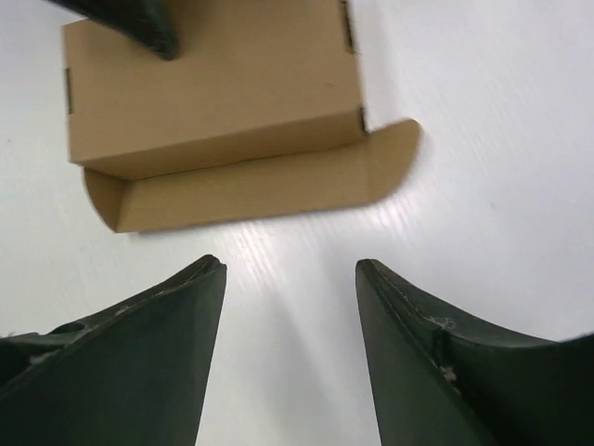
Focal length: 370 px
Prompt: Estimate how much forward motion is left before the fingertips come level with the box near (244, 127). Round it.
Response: 9 centimeters along the approach axis.

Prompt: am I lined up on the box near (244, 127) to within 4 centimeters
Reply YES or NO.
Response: YES.

